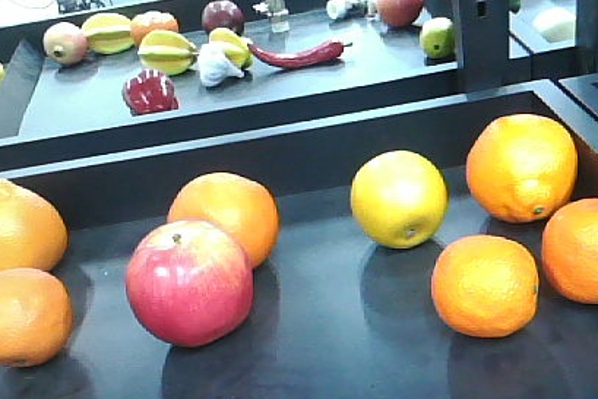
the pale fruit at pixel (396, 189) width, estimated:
8.1 cm
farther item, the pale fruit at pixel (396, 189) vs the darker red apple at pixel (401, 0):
the darker red apple
